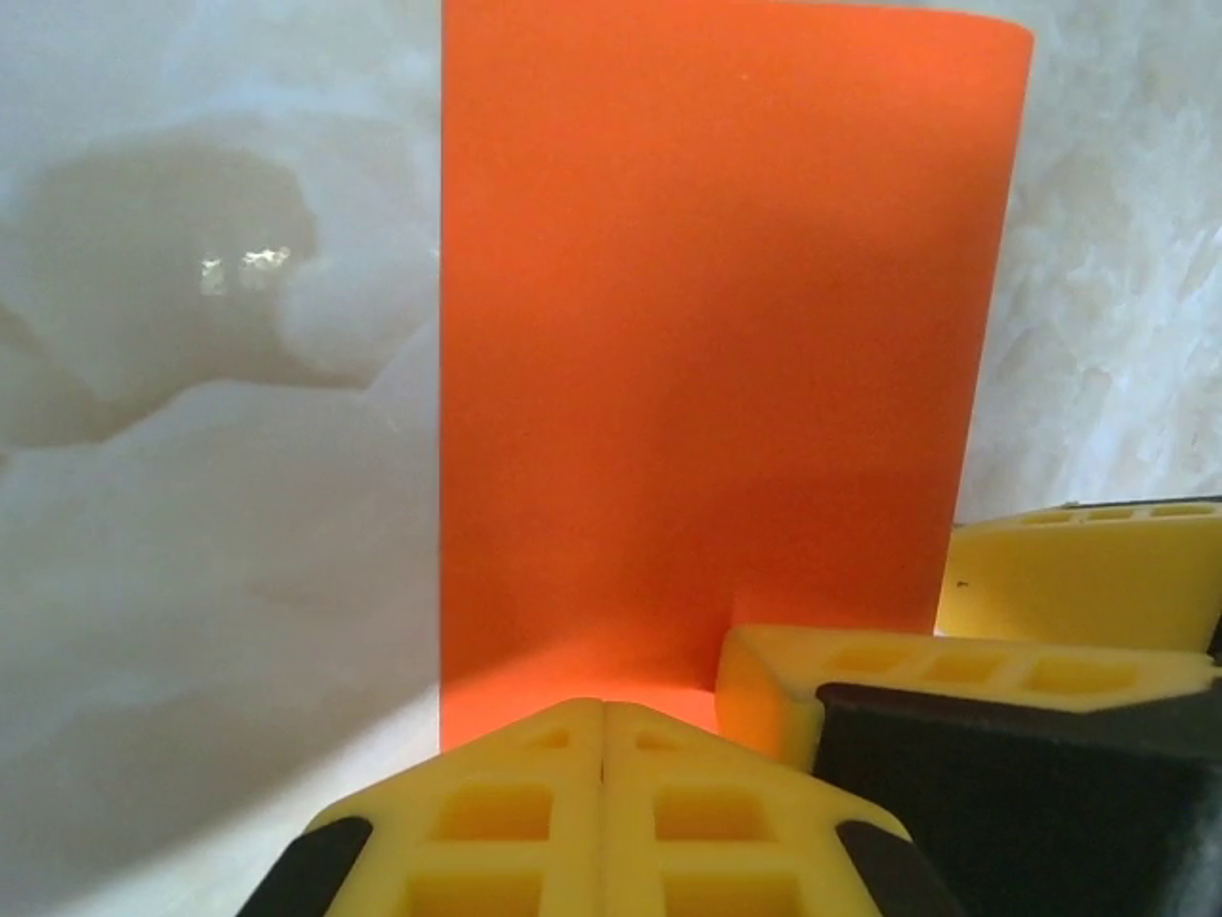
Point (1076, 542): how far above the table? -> about 3.1 cm
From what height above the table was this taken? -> about 8.5 cm
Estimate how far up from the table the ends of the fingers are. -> about 2.0 cm
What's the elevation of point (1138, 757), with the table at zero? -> about 6.8 cm
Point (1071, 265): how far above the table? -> about 0.0 cm
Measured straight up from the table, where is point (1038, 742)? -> about 6.1 cm
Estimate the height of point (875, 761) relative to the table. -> about 4.9 cm
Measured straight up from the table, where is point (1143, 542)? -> about 4.1 cm
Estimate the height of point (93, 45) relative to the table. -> about 0.0 cm
